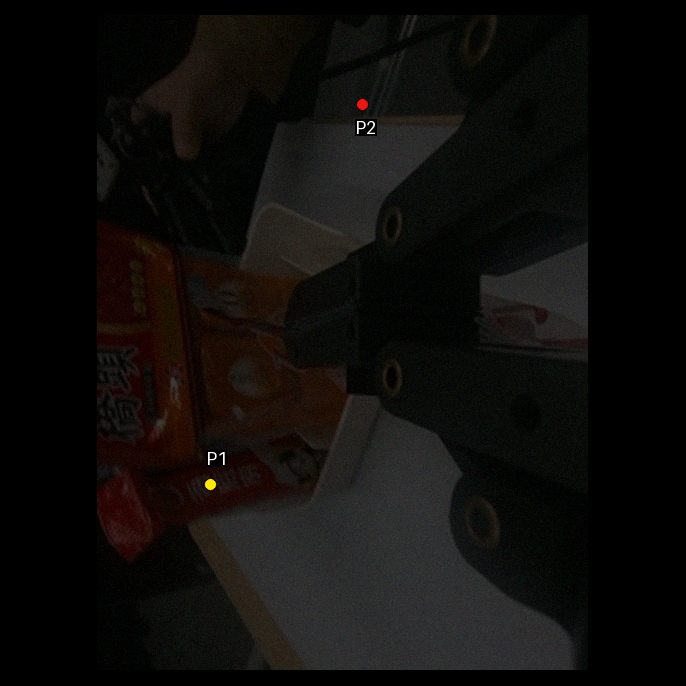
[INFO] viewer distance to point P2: 155 centimetres
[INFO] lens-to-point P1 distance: 32 centimetres
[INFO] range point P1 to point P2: 155 centimetres
